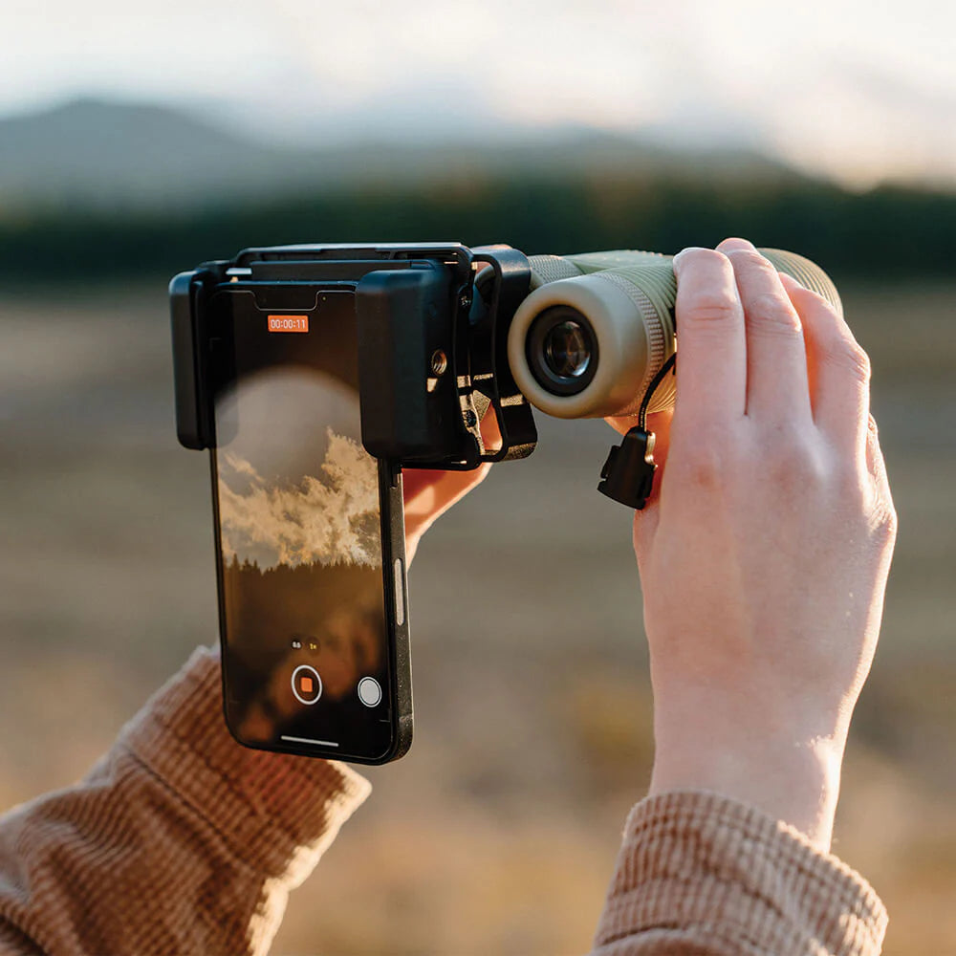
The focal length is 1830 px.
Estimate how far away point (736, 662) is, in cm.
47.0
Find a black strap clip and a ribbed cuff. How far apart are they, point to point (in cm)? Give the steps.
Black strap clip: pixel (630, 469), depth ≈ 52.0 cm
Ribbed cuff: pixel (241, 775), depth ≈ 62.3 cm
Gap across the image ≈ 16.2 cm
Depth gap = 62.3 - 52.0 = 10.3 cm
Distance = √(gap across the image² + depth gap²) = √(16.2² + 10.3²) = 19.2 cm
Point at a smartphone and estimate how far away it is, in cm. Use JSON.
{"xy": [305, 532], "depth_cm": 59.0}
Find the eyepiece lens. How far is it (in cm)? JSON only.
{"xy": [562, 350], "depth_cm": 54.2}
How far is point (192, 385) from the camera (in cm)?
59.1
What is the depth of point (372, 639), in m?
0.58
